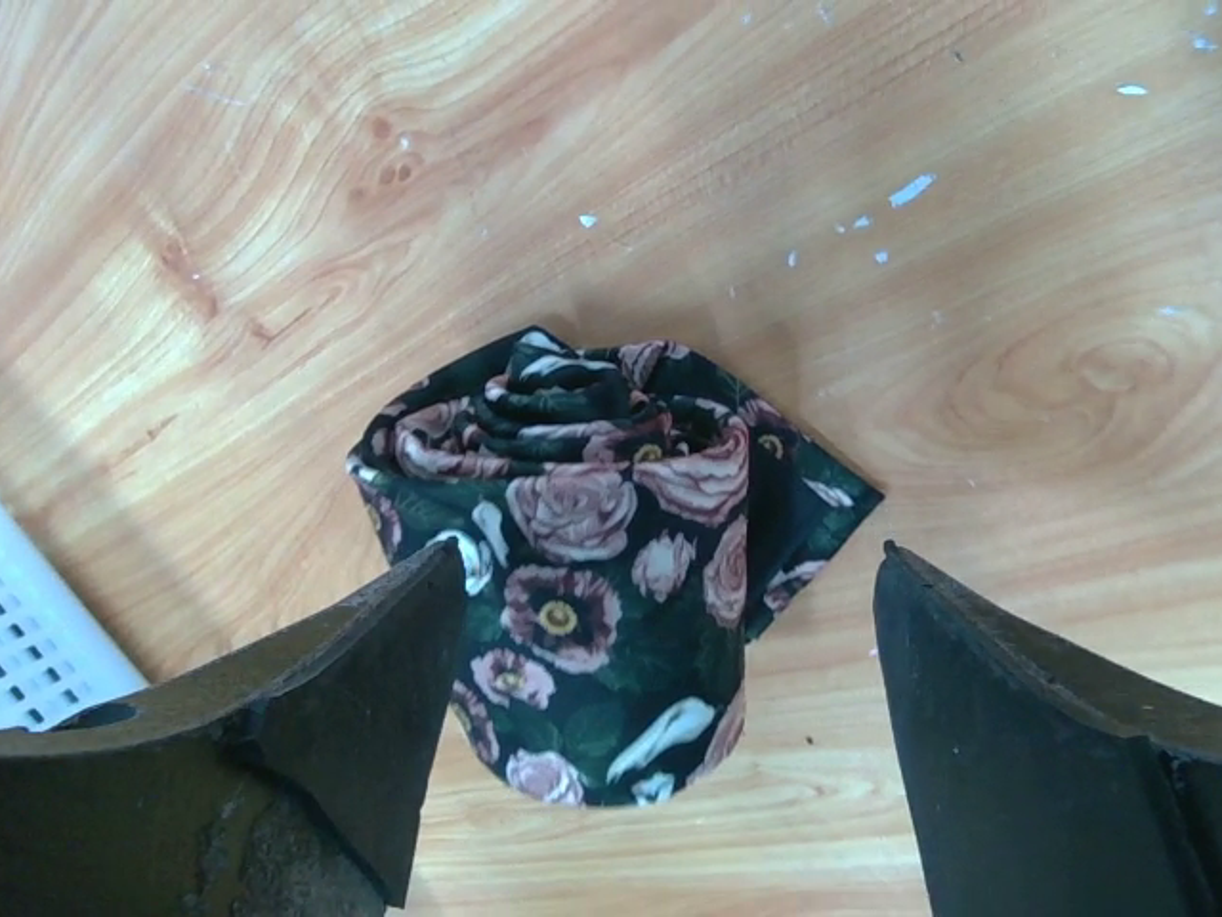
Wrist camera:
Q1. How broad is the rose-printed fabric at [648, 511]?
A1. 9.2 cm

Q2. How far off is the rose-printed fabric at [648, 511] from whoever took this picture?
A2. The depth is 14.6 cm.

